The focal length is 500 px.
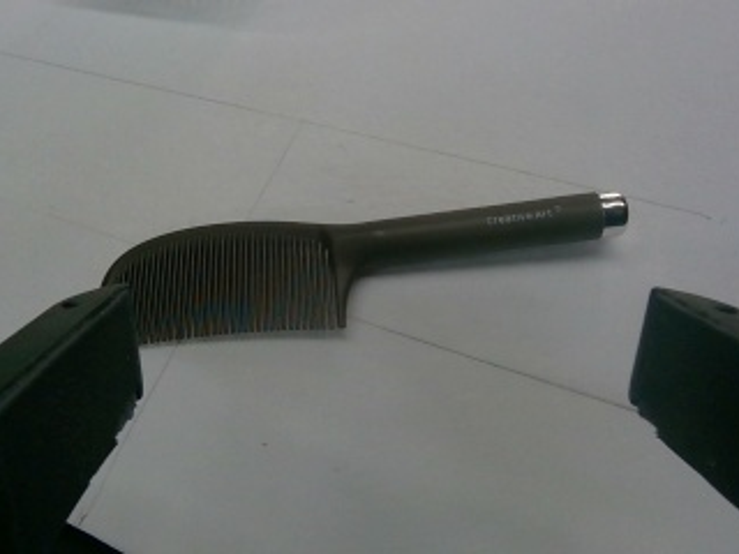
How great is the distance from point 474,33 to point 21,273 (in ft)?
0.86

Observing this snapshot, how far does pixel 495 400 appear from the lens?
18.8 centimetres

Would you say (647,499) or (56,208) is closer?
(647,499)

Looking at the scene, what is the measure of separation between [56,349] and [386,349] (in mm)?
143

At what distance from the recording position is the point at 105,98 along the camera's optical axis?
0.27m

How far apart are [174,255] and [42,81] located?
16.3cm

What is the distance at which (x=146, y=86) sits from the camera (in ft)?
0.89

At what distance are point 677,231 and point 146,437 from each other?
0.23 m

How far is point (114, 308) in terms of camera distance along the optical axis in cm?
7.9

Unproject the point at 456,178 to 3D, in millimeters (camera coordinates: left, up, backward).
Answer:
(-39, 45, -234)

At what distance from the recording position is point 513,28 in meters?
0.28

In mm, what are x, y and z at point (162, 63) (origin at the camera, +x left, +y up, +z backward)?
(119, 123, -280)

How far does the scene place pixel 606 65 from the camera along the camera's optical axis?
0.26 metres

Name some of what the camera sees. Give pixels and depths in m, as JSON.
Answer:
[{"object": "comb", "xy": [310, 271], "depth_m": 0.205}]

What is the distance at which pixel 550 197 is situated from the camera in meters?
0.23

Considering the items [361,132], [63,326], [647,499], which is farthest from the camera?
[361,132]

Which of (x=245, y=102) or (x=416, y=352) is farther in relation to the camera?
(x=245, y=102)

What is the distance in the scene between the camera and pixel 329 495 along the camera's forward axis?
175 millimetres
